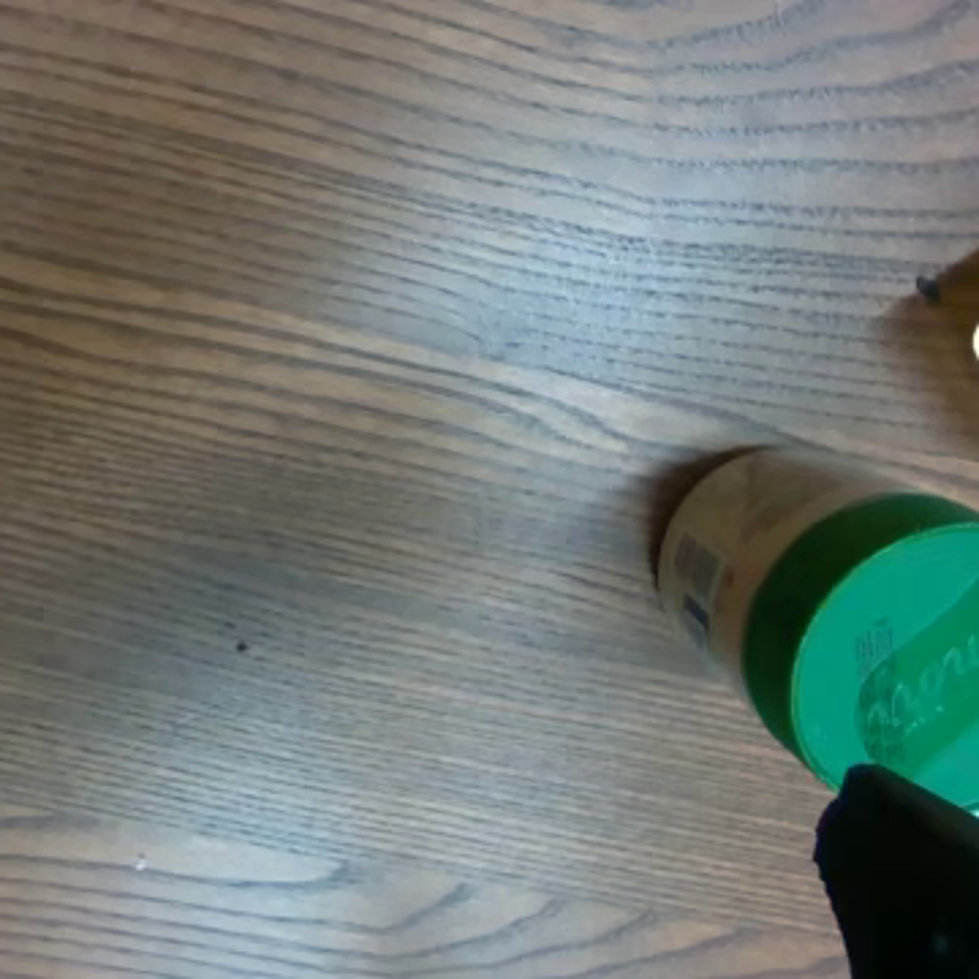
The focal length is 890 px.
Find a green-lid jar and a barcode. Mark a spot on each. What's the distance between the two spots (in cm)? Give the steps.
Green-lid jar: at (896, 621), depth ≈ 17.7 cm
Barcode: at (697, 567), depth ≈ 22.7 cm
Offset across the image ≈ 2.4 cm
Depth offset = 22.7 − 17.7 = 5.0 cm
Distance = √(offset across the image² + depth offset²) = √(2.4² + 5.0²) = 5.5 cm
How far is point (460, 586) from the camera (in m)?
0.258
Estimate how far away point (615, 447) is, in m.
0.251
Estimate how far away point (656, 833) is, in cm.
27.9
